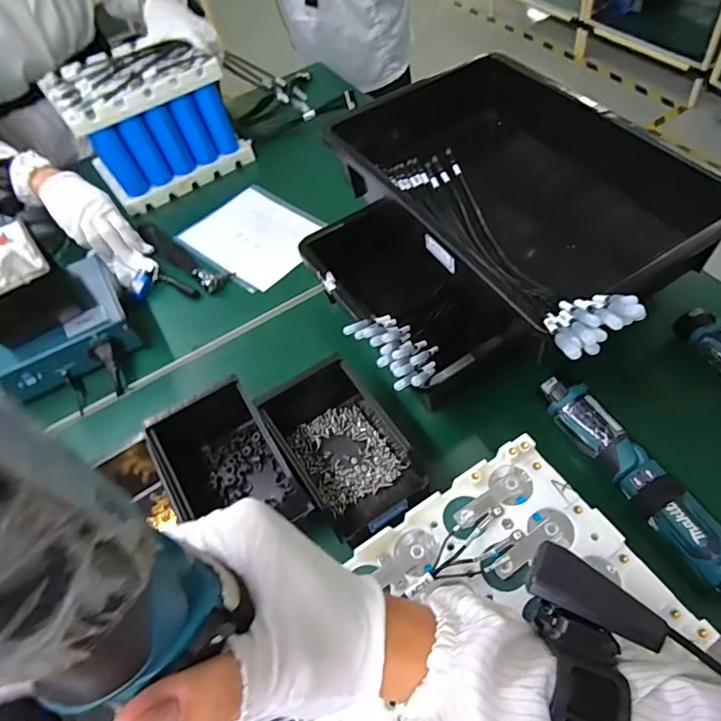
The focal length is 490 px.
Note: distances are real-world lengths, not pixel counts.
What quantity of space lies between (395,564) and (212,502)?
252mm

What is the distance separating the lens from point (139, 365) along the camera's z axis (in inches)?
26.80

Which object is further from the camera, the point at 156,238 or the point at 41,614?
the point at 156,238

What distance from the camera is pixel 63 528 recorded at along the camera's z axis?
0.306 ft

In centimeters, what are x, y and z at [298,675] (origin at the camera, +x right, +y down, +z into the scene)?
(-2.0, 10.8, 16.2)

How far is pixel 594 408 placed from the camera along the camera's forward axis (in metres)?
0.483

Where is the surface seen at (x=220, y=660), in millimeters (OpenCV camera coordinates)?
(-42, 91, 148)

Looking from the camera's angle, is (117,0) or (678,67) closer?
(117,0)

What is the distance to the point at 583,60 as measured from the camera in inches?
93.97

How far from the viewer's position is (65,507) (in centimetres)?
9.3

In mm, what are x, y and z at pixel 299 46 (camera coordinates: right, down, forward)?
(-141, -781, 1341)

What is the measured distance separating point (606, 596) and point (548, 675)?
5.8 centimetres

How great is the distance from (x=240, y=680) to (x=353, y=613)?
67 millimetres

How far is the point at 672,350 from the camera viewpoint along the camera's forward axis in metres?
0.547

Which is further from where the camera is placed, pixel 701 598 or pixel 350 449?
pixel 350 449

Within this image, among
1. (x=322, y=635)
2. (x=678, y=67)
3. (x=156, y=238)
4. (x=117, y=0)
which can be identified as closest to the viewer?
(x=322, y=635)

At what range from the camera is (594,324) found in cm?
35.5

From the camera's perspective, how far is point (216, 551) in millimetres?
194

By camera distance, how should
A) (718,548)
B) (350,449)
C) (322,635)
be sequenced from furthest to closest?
(350,449) > (718,548) > (322,635)

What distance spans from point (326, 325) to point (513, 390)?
278 millimetres

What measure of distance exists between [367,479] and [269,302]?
0.314m

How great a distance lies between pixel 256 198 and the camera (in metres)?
0.852

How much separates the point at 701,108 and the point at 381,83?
1.615 m
